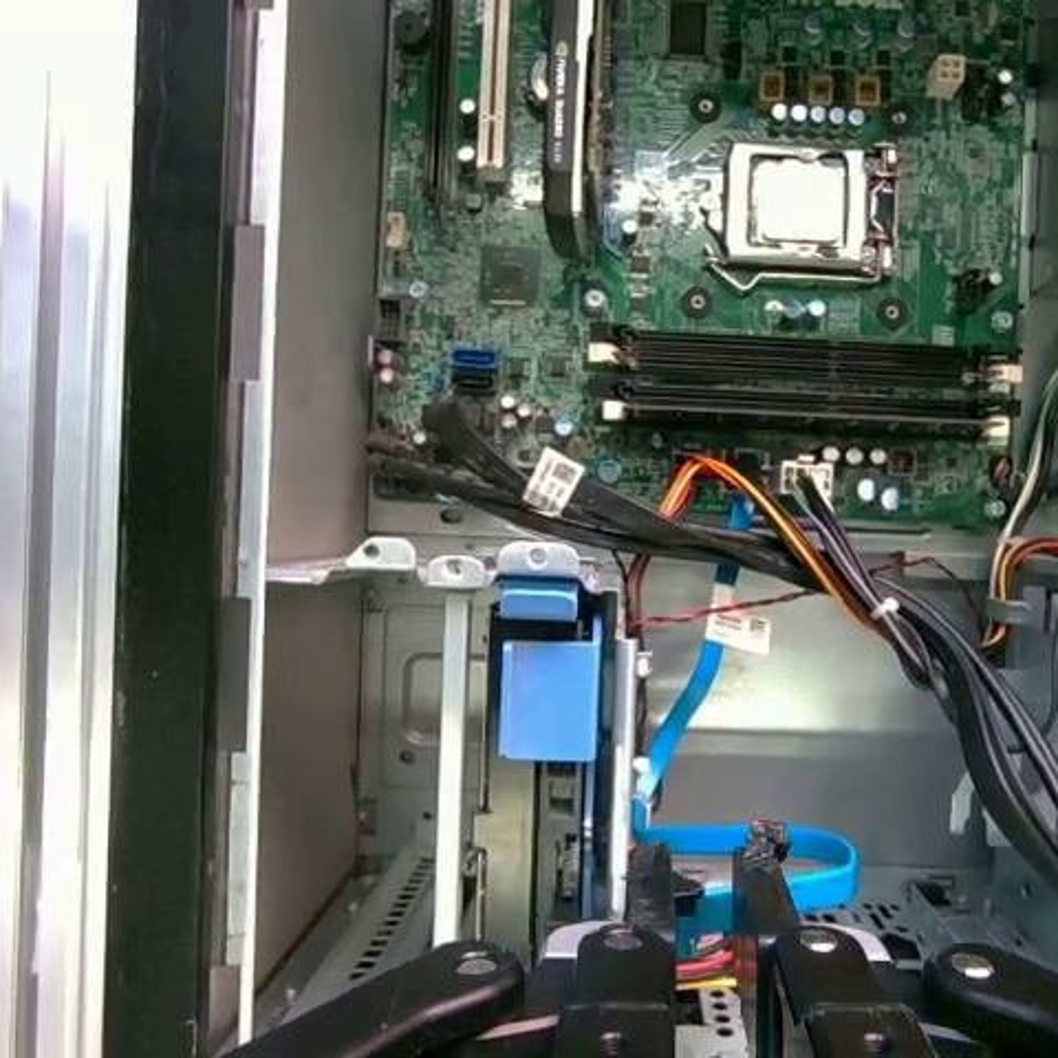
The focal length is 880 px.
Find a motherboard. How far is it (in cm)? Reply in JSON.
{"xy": [688, 225], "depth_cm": 32.9}
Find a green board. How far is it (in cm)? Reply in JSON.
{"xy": [472, 274], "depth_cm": 32.6}
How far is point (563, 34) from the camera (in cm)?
26.0
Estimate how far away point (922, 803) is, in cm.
35.4
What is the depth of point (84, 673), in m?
0.343
